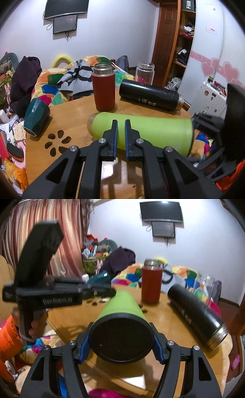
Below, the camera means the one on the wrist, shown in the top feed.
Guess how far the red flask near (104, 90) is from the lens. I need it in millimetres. 231 mm
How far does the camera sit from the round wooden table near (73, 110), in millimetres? 264 mm
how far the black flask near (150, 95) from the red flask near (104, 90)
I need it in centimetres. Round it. 14 cm
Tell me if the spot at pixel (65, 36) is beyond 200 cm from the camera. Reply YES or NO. NO
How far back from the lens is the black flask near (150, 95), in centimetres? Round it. 27 cm
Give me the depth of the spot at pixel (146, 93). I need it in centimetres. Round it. 28 cm
